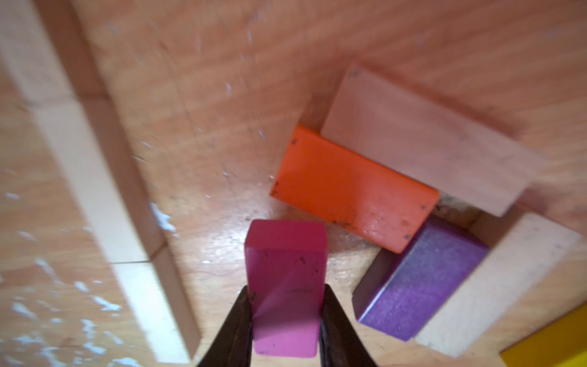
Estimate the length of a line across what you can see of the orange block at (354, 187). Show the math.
Real size ≈ 2.8 cm
Opposite edges: (337, 224), (368, 160)
Size in the image = √((368 - 337)² + (224 - 160)²) = 71 px
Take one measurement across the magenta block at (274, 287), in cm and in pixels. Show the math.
Real size ≈ 2.8 cm
Opposite edges: (248, 287), (324, 289)
Size in the image = √((324 - 248)² + (289 - 287)²) = 76 px
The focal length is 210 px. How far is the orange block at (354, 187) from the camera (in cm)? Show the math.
Distance = focal length × real size / size in the image = 210 × 2.8 / 71 = 8.3 cm
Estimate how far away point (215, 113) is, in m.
0.093
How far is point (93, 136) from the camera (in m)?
0.088
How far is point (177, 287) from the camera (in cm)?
12.6
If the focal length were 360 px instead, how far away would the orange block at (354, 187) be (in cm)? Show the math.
Distance = focal length × real size / size in the image = 360 × 2.8 / 71 = 14.2 cm
